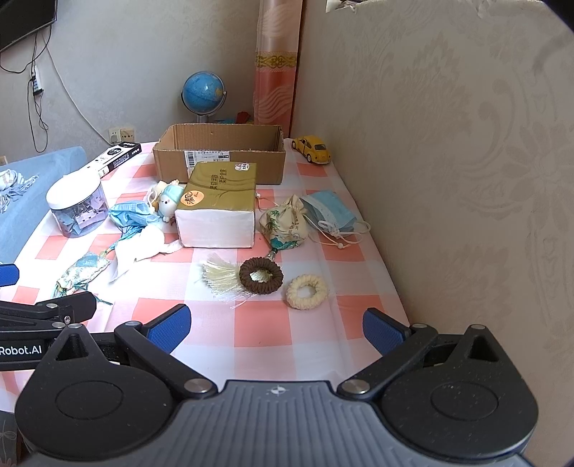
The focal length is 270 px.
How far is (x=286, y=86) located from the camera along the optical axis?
883mm

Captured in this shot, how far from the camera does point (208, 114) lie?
115.1 cm

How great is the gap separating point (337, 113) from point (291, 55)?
504 millimetres

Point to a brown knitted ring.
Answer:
[260,276]

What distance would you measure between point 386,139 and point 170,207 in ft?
1.06

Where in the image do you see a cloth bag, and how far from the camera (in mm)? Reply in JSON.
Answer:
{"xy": [284, 226], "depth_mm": 336}

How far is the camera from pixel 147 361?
64 millimetres

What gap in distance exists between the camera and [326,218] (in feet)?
1.16

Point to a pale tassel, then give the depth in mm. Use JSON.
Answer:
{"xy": [220, 276], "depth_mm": 298}

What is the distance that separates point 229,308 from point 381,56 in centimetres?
41.8

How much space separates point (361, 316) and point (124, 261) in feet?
0.91

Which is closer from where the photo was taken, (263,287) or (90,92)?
(263,287)

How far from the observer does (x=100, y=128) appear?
1.19m

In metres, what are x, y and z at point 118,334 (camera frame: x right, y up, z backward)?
(-0.055, -0.030, -0.076)

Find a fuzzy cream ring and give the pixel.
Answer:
[307, 291]

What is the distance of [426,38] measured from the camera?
207 mm

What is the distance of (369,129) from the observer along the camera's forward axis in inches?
15.28

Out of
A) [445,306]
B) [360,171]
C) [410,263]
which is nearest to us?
[445,306]

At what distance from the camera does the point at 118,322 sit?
0.24 metres

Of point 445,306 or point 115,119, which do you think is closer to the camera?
point 445,306

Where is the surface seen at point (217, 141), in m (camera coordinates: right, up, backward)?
(-0.131, 0.222, -0.521)
